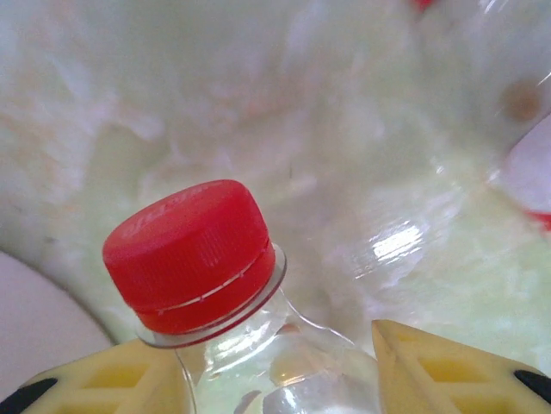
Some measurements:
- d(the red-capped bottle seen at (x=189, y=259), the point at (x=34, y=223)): 13 centimetres
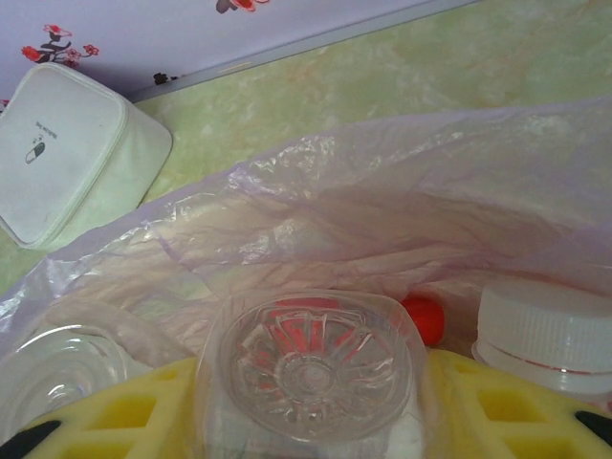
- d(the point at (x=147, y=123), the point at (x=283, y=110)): 18 centimetres
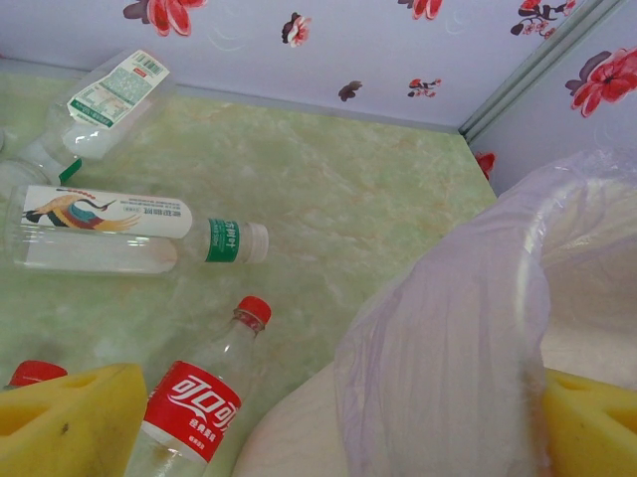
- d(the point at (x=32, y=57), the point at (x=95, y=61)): 6 centimetres
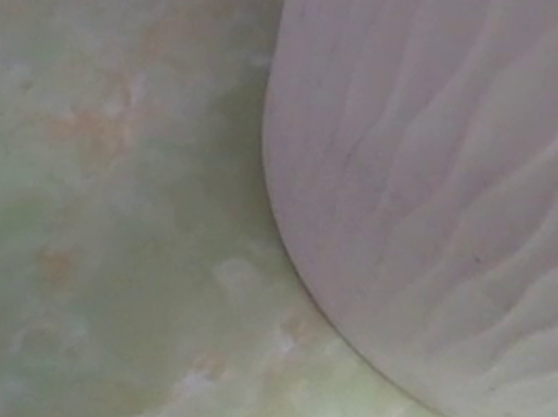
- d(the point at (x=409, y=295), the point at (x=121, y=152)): 12 centimetres
